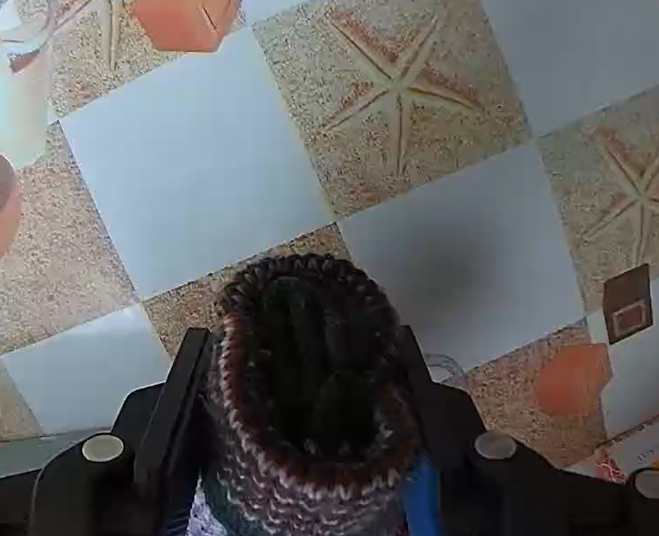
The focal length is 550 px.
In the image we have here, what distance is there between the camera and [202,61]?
146mm

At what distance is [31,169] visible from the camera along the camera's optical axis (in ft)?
0.50

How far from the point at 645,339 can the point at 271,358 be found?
14.8 cm

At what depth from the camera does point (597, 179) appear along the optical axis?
0.517ft

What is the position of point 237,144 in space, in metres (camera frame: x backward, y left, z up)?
(-0.153, 0.026, 0.035)

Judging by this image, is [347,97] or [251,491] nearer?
[251,491]

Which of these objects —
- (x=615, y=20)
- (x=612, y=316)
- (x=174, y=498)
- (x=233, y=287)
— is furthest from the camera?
(x=612, y=316)

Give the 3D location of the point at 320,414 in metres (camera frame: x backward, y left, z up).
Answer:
(-0.087, 0.001, -0.024)

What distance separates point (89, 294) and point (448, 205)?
0.12 m

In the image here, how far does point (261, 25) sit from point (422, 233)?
77mm

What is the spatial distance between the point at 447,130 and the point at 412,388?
0.09m

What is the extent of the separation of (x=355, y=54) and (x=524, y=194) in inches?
2.58

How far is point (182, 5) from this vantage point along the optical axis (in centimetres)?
14.1

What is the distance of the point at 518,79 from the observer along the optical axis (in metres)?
0.15

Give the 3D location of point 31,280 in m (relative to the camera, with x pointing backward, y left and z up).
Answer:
(-0.164, 0.099, -0.006)

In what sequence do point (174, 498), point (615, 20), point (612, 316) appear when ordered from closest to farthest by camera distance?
point (174, 498), point (615, 20), point (612, 316)

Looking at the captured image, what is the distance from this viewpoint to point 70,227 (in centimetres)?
15.9

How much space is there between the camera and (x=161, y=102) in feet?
0.49

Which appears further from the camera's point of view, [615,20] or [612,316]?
[612,316]

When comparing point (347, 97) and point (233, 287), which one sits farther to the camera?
point (347, 97)

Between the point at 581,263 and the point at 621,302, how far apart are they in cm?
2.3

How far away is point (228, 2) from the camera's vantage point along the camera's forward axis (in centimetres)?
14.1

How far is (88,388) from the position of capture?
176mm
